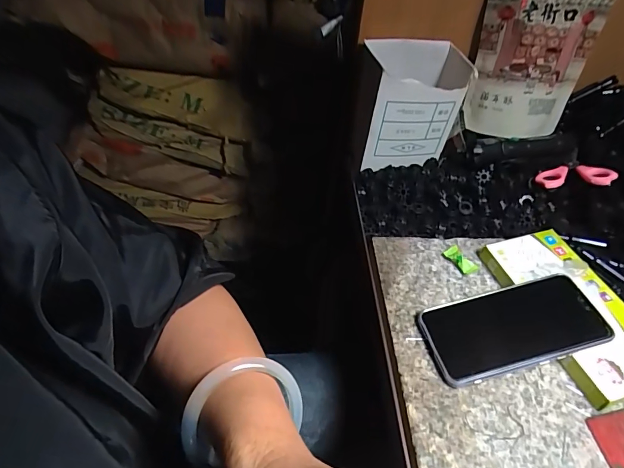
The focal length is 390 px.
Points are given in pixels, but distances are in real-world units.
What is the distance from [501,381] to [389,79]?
33.9 cm

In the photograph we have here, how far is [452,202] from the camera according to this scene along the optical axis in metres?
0.51

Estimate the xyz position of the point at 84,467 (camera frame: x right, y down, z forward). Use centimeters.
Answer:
(-12.2, 12.5, 21.2)

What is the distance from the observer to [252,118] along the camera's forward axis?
104.4 centimetres

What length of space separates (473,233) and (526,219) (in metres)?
0.07

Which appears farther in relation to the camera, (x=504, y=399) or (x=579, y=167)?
(x=579, y=167)

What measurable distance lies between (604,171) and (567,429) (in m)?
0.32

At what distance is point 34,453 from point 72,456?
0.069 feet

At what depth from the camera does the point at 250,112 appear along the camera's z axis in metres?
1.04

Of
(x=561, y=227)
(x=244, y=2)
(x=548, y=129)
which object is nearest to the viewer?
(x=561, y=227)

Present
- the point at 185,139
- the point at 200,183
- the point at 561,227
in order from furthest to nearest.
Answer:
1. the point at 200,183
2. the point at 185,139
3. the point at 561,227

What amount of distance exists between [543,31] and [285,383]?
50.7 centimetres

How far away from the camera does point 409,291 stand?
1.341 feet

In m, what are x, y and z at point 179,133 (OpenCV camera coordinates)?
(-0.376, -0.287, 1.119)

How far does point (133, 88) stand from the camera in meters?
1.00

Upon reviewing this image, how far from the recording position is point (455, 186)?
20.52 inches

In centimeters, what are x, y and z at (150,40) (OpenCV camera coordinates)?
(-38.1, -45.6, 93.0)

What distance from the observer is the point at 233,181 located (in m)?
1.27

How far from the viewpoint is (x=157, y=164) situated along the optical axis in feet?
4.08

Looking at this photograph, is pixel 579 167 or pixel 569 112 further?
pixel 569 112

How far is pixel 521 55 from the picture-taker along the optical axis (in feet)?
1.62

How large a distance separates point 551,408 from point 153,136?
3.661 ft
